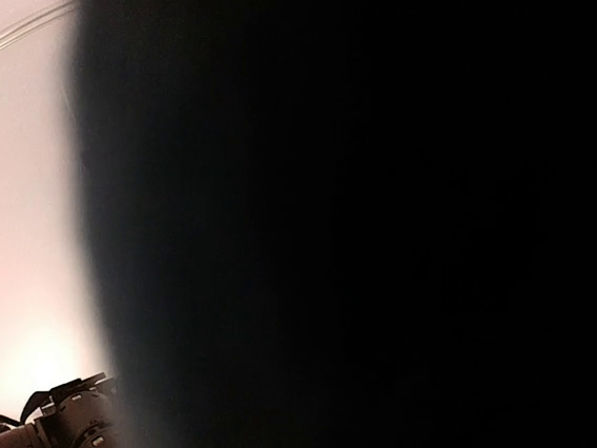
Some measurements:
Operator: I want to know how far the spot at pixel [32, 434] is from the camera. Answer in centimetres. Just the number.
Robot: 16.1
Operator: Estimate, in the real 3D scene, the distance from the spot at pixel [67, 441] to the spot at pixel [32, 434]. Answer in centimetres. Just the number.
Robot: 2.6
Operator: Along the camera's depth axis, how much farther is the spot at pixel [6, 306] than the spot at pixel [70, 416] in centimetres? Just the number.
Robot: 46.5
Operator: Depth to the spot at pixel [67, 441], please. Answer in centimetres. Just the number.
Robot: 17.5
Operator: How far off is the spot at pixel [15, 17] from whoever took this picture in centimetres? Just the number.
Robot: 48.4
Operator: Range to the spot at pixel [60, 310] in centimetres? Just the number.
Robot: 72.4
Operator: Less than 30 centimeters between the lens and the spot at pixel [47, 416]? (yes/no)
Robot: Yes.
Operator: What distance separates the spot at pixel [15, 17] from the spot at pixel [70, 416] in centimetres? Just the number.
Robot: 75.3
